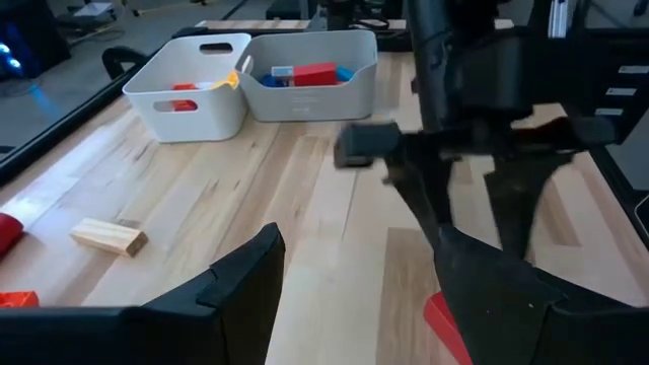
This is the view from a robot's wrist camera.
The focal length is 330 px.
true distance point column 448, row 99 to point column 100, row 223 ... 35.3 centimetres
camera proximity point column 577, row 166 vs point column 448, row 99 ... Point column 448, row 99
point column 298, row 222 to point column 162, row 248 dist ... 13.9 centimetres
